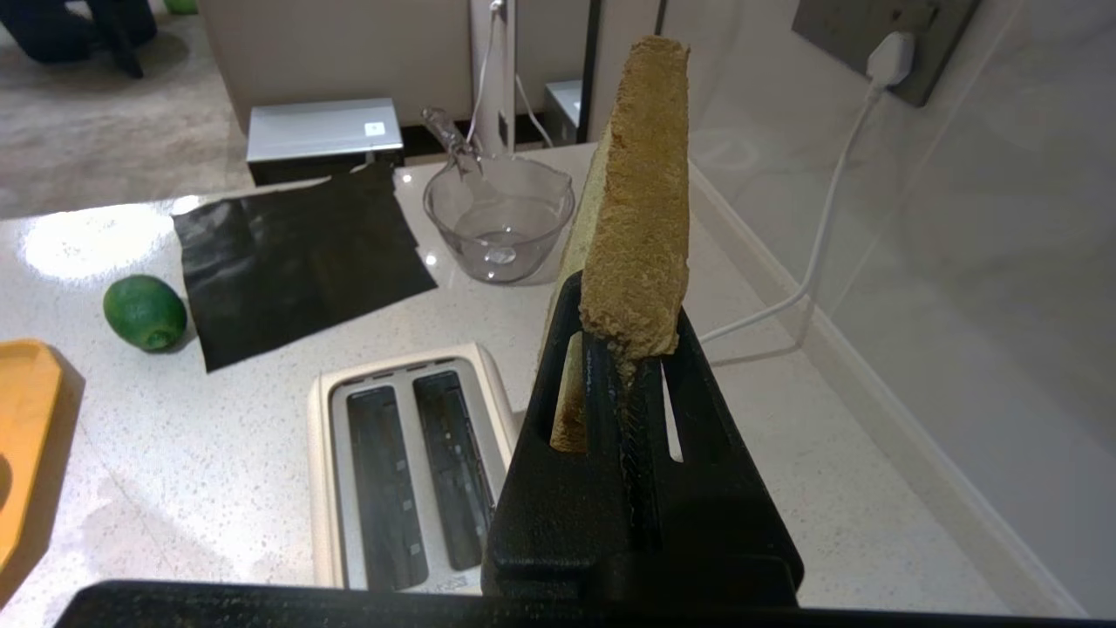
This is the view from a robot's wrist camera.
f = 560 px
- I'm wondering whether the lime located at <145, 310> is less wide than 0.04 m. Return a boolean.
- false
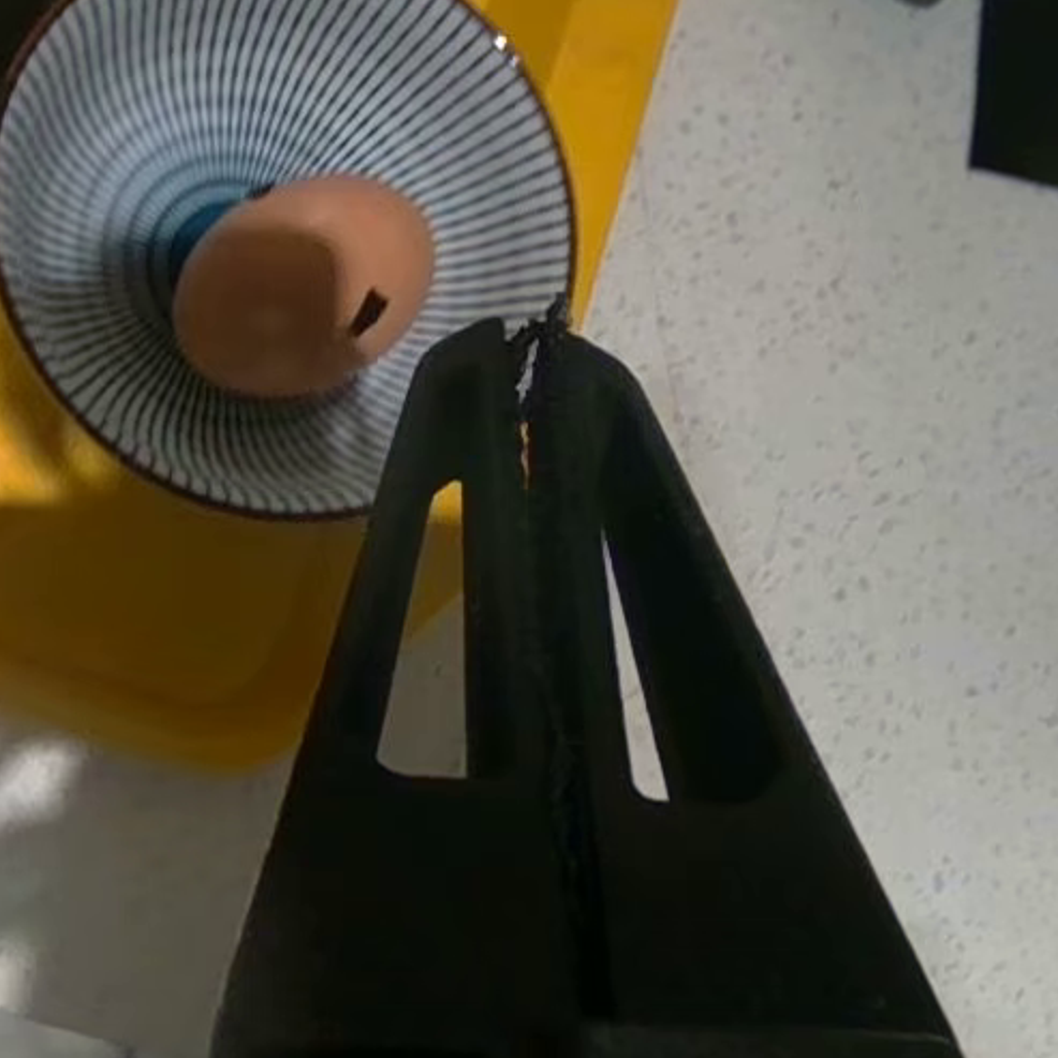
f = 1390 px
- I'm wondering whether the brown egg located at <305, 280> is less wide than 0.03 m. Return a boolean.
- false
